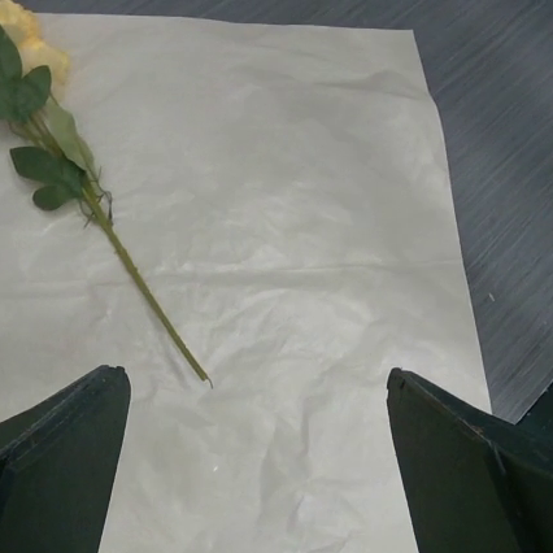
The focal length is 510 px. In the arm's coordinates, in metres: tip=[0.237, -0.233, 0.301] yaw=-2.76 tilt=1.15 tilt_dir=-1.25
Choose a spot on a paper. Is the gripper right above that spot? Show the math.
Paper: pixel (271, 156)
Where the gripper would land: (213, 427)
Gap right in the picture ≈ 0.047 m
Gap up in the picture ≈ 0.252 m
Picture right, in the arm's axes = (cos(yaw), sin(yaw)) = (cos(-2.76), sin(-2.76)) = (-0.928, -0.372)
Picture up, in the arm's axes = (-sin(yaw), cos(yaw)) = (0.372, -0.928)
Move = gap right · picture right + gap up · picture up = 0.047 · (-0.928, -0.372) + 0.252 · (0.372, -0.928) = (0.050, -0.251) m
Goal = tip + move = (0.237, -0.233) + (0.050, -0.251) = (0.287, -0.484) m
Length of the move = √(0.050² + (-0.251)²) = 0.256 m
Lined up (within 0.02 m)? 0.256 ≥ 0.02, so no
